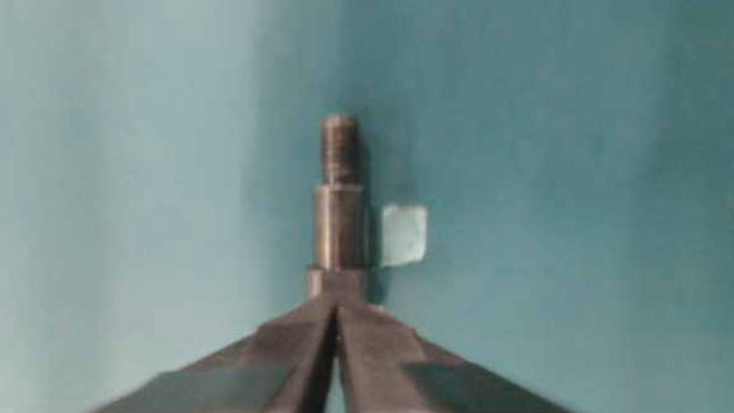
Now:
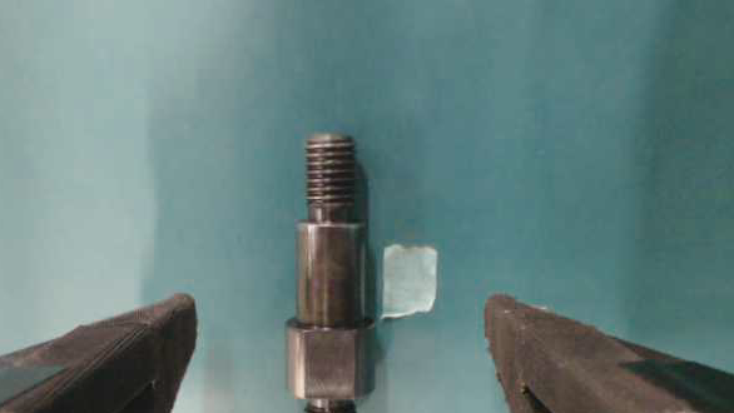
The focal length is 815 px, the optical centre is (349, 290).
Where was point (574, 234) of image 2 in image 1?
[538, 197]
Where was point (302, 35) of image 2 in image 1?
[318, 36]
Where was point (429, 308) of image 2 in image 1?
[420, 257]
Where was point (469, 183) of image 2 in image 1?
[452, 155]
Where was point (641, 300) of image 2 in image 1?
[595, 251]
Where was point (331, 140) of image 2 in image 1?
[340, 120]
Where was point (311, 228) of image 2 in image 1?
[325, 191]
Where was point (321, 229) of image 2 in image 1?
[333, 192]
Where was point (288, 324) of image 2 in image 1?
[309, 267]
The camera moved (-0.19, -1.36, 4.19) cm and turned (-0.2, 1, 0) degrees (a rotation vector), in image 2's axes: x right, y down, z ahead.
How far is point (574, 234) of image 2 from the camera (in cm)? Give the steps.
In image 1: (538, 197)
Lens distortion: small
Corrected for the turn = (538, 197) rotated by (0.2, -1, 0) degrees = (523, 194)
Disparity in x = 523 - 574 = -51 px
Pixels from centre = 523 - 349 = 174 px
Depth = (focal length * move right - pixels from centre * move ahead) / disparity = (815 * (-0.19) - 174 * 4.19) / (-51) = (-154.85 - 729.06) / (-51) = -883.91 / (-51) = 17.3 cm
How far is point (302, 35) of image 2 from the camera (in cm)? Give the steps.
In image 1: (318, 36)
Lens distortion: small
Corrected for the turn = (318, 36) rotated by (0.2, -1, 0) degrees = (304, 33)
Disparity in x = 304 - 302 = 2 px, too small to triangulate
Depth ≈ 16.6 cm
